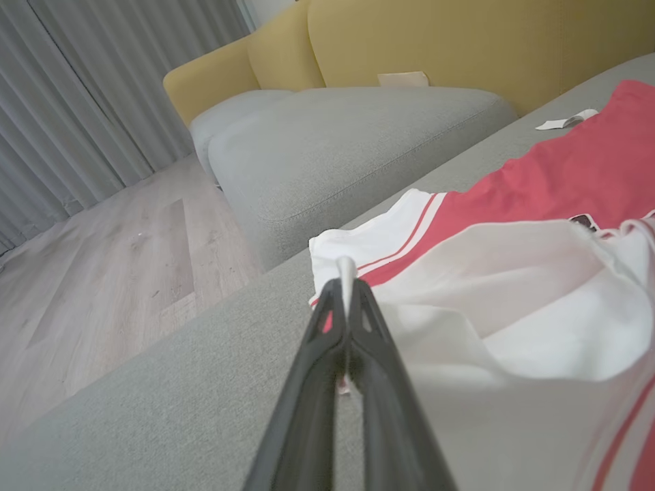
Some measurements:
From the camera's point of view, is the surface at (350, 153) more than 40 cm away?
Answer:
yes
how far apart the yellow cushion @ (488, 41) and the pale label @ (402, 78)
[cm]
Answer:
roughly 33.2 cm
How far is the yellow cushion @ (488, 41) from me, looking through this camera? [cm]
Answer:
roughly 66.0 cm
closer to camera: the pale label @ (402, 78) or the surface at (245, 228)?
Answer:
the surface at (245, 228)
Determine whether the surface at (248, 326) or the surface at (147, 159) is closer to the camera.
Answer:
the surface at (248, 326)
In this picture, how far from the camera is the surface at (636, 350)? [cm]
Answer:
roughly 13.3 cm
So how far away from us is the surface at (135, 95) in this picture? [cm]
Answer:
roughly 308.5 cm
